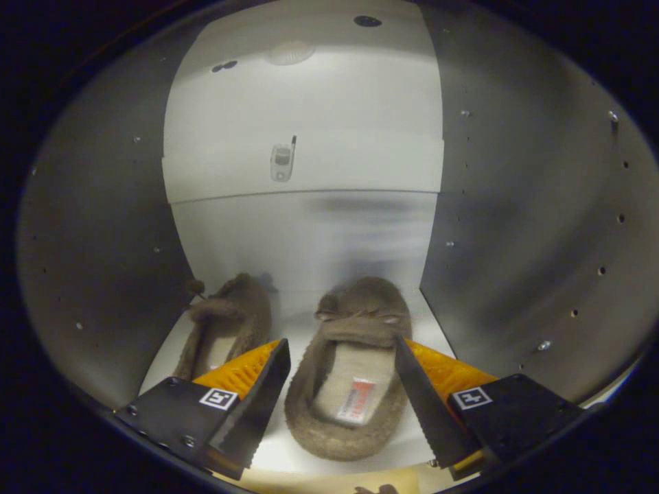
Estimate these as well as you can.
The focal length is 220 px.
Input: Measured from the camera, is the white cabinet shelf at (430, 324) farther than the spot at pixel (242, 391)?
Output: yes
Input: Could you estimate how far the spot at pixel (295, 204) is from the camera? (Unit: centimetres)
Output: I'd estimate 26.3 centimetres.
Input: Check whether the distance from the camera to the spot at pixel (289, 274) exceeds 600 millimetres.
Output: no
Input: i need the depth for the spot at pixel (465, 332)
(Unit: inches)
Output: 7.3 inches, roughly.
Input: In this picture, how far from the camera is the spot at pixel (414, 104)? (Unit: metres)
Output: Maybe 0.197 metres.
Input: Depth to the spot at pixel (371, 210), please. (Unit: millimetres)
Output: The camera is 265 millimetres from the spot at pixel (371, 210).
